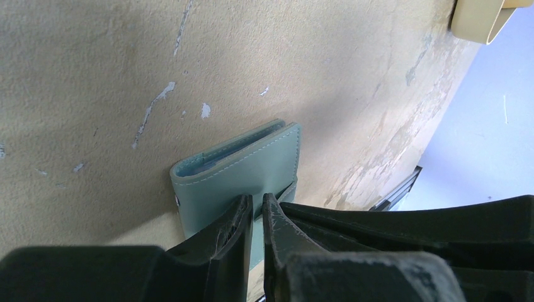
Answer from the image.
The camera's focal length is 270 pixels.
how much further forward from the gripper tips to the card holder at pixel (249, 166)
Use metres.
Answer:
Something like 0.007 m.
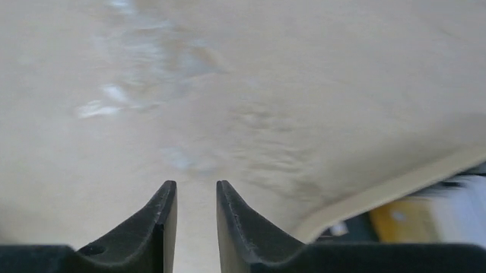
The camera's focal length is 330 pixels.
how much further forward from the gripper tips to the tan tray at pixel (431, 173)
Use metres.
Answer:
Something like 0.052 m.
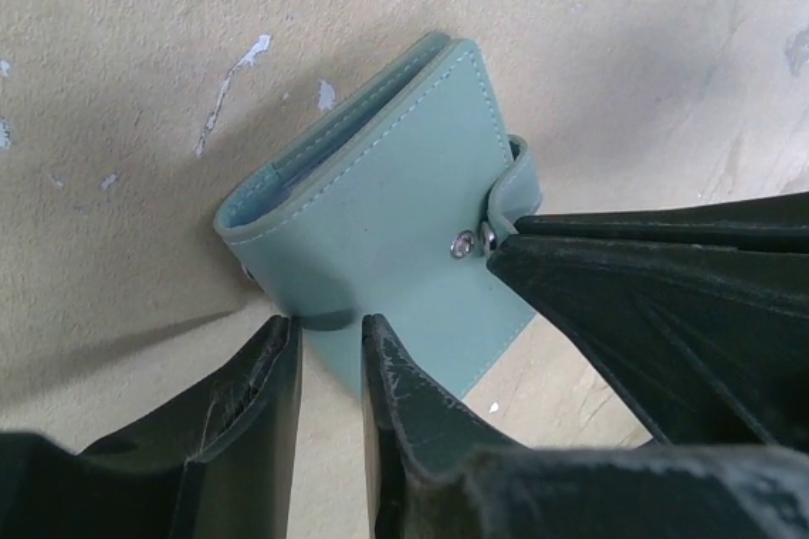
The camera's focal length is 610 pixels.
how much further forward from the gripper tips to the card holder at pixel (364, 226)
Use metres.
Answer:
Something like 0.014 m.
